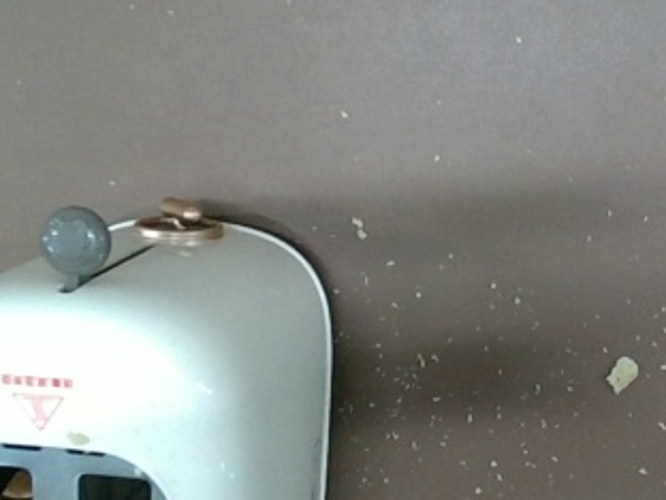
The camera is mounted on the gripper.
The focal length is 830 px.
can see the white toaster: yes
